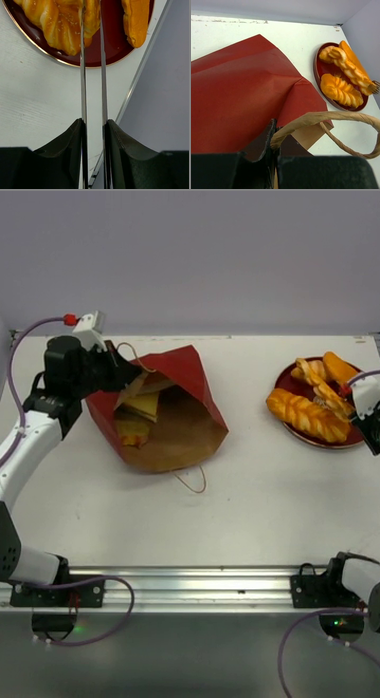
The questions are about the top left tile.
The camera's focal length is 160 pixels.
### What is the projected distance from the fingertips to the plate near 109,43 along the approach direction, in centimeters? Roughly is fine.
21 cm

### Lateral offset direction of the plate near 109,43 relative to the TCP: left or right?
right

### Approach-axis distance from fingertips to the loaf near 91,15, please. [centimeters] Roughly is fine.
11 cm

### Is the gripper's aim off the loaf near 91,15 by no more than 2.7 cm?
no

